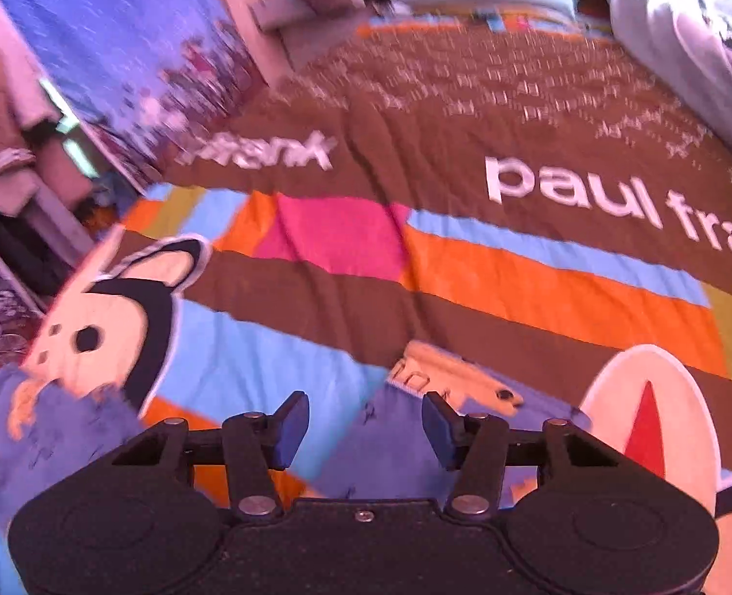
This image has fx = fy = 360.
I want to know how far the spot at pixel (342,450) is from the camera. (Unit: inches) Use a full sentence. The estimated depth of the spot at pixel (342,450) from the camera is 7.5 in.
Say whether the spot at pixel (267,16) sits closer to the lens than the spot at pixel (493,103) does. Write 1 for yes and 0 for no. 0
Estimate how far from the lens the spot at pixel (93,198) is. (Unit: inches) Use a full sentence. In camera coordinates, the spot at pixel (93,198) has a depth of 31.9 in.
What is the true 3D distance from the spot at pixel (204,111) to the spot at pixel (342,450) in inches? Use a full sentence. The estimated distance from the spot at pixel (342,450) to the spot at pixel (204,111) is 39.6 in.
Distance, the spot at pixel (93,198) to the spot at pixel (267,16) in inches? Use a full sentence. Going straight from the spot at pixel (93,198) to the spot at pixel (267,16) covers 34.2 in.
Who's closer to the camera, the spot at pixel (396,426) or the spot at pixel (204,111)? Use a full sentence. Of the two, the spot at pixel (396,426) and the spot at pixel (204,111), the one nearest the camera is the spot at pixel (396,426).
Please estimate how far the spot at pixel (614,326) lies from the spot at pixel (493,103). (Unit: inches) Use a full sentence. The estimated distance from the spot at pixel (493,103) to the spot at pixel (614,326) is 14.0 in.
